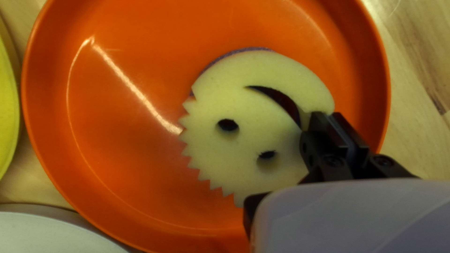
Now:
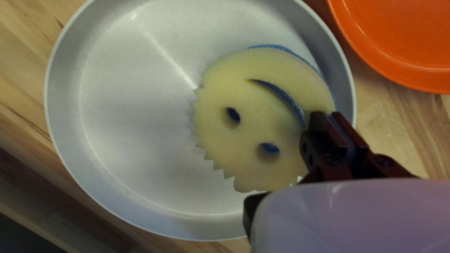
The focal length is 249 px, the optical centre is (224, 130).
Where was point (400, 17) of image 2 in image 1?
[175, 204]
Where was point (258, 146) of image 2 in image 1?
moved
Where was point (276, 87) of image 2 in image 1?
moved
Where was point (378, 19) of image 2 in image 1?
[157, 207]
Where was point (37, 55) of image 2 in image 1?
out of view
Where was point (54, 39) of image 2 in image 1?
out of view
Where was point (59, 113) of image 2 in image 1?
out of view
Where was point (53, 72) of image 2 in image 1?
out of view
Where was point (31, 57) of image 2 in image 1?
out of view
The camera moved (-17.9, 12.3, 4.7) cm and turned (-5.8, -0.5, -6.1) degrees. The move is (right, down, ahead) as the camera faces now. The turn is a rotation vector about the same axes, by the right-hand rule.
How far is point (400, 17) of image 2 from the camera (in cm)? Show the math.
In image 1: (175, 204)
Lens distortion: small
Corrected for the turn = (175, 204) rotated by (5.8, 0.5, 6.1) degrees = (172, 172)
Disparity in x = 172 - 400 = -228 px
Pixels from centre = 172 - 224 = -52 px
Depth = (focal length * move right - pixels from centre * move ahead) / disparity = (249 * (-17.9) - (-52) * 4.7) / (-228) = (-4457.1 - (-244.4)) / (-228) = -4212.7 / (-228) = 18.5 cm
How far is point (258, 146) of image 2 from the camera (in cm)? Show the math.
In image 1: it moved, so can't triangulate
Depth ≈ 18.1 cm
